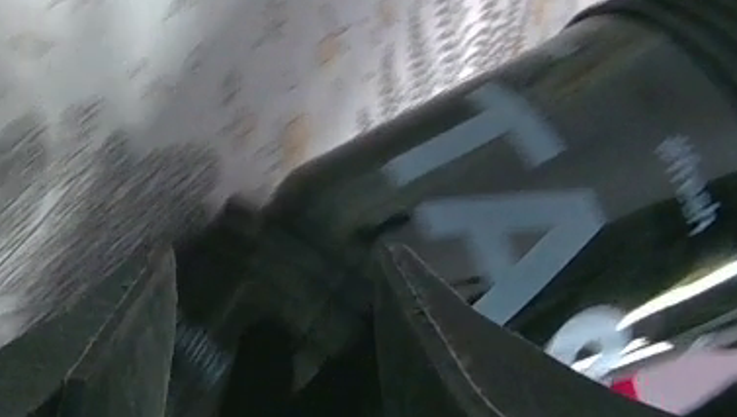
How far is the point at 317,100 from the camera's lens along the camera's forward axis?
23.4 cm

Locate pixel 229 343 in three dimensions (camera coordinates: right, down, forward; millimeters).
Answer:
(-27, 26, 166)

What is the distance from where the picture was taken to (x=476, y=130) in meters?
0.171

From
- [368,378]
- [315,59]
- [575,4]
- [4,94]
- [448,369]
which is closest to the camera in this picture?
[448,369]

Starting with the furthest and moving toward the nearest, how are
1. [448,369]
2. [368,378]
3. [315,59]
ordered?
1. [315,59]
2. [368,378]
3. [448,369]

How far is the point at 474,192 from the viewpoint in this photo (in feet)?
0.539

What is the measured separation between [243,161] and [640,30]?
0.098m

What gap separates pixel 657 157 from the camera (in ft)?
0.549

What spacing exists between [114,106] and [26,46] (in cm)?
2.7

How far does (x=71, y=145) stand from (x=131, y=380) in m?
0.071

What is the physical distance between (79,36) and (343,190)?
0.192 feet

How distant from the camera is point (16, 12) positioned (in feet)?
0.447

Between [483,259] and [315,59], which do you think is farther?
[315,59]

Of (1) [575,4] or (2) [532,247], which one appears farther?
(1) [575,4]

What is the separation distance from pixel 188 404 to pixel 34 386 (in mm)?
86

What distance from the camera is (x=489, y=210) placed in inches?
6.42

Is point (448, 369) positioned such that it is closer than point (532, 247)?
Yes

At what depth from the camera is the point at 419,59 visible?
28.3cm

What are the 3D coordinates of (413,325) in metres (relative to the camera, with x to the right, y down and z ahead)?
(0.005, 0.014, 0.106)

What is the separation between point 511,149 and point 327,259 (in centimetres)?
4.2

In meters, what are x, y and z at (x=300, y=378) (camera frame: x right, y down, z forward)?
(-0.013, 0.032, 0.161)

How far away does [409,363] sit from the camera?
109mm

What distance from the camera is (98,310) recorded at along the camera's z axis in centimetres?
10.5
